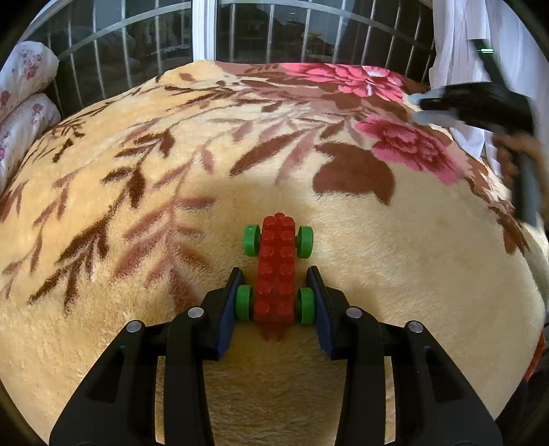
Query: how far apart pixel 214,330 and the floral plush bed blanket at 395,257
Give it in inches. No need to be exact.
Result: 5 inches.
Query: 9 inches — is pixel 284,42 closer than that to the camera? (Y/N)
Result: N.
